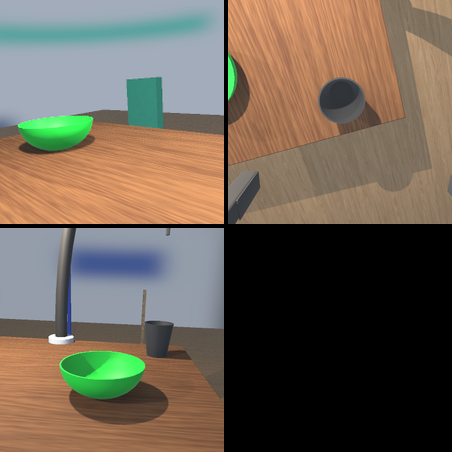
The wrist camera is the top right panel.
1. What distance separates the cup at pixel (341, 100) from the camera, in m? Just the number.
0.46
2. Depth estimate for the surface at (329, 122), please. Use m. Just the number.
0.48
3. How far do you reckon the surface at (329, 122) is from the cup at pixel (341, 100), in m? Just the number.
0.06
